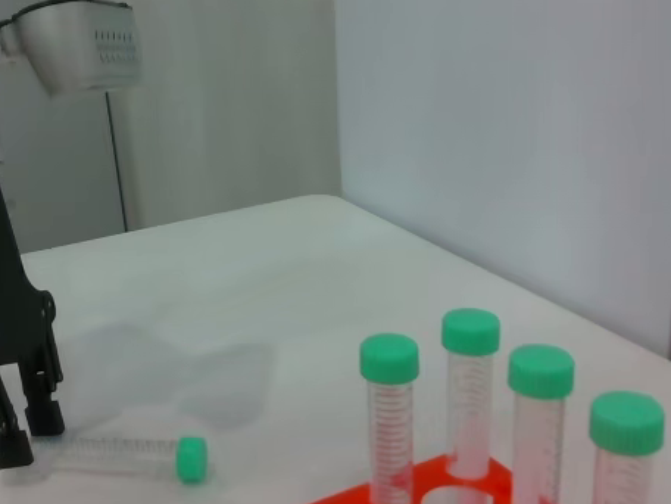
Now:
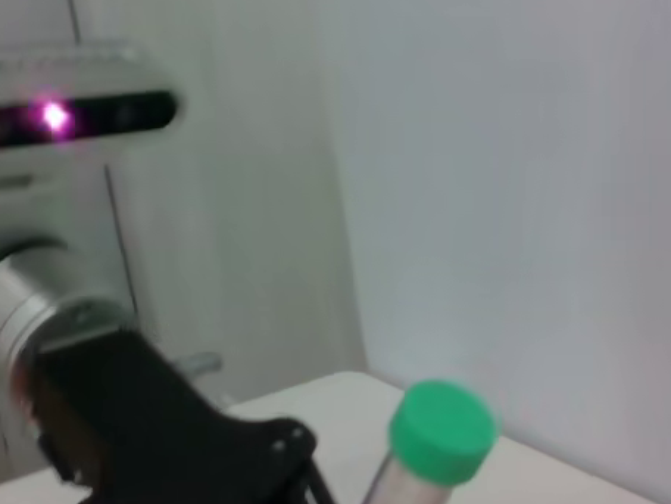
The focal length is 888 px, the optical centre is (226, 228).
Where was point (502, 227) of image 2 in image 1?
[494, 54]
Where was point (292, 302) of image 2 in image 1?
[270, 128]
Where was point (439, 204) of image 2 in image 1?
[433, 28]
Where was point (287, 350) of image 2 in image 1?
[261, 176]
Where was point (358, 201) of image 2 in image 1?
[350, 23]
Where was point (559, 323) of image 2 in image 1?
[536, 154]
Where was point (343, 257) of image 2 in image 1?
[328, 82]
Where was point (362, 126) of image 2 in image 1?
out of view
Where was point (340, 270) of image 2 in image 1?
[323, 96]
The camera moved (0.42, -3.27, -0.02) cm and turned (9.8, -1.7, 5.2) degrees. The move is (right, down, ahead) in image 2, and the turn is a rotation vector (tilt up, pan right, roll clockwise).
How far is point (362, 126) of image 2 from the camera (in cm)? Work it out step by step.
Same point in image 1: out of view, so can't triangulate
Depth ≈ 83.9 cm
